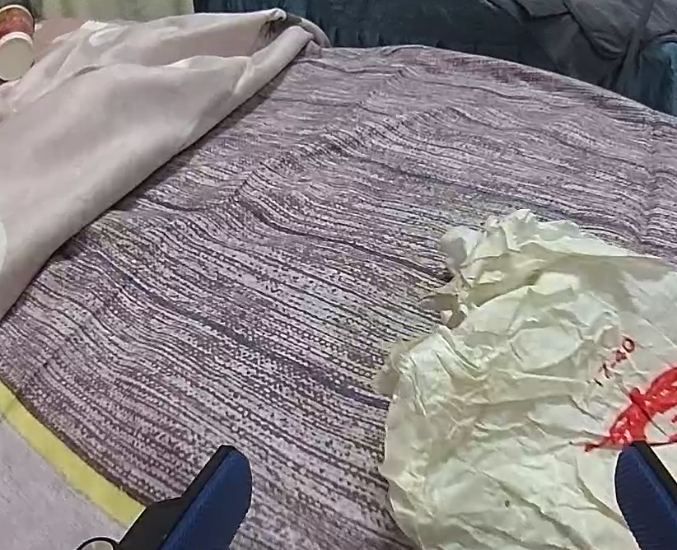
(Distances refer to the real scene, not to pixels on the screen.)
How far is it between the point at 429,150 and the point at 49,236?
0.820 ft

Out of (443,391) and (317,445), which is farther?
(317,445)

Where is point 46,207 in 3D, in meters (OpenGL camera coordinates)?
(-0.179, 0.043, -0.270)

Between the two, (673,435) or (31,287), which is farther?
(31,287)

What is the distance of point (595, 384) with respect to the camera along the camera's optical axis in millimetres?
154

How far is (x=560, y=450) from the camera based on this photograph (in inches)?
5.56

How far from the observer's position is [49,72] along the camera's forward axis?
47.7cm

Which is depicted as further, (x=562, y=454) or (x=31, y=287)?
(x=31, y=287)

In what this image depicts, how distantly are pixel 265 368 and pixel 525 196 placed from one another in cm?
18.3

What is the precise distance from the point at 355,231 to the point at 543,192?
119 mm

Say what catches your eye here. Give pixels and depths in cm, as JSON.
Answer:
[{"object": "crumpled paper bag", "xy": [550, 410], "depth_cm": 14.8}, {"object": "bed", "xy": [303, 221], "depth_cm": 28.2}]

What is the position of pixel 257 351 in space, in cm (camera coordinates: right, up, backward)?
(-3.5, -3.2, -21.4)

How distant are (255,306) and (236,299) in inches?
0.46

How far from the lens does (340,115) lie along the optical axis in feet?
1.265

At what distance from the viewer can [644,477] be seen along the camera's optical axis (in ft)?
0.277

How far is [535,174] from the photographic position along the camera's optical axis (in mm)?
303

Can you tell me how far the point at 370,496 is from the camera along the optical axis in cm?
15.9

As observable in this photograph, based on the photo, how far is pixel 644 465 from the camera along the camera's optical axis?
0.087 meters
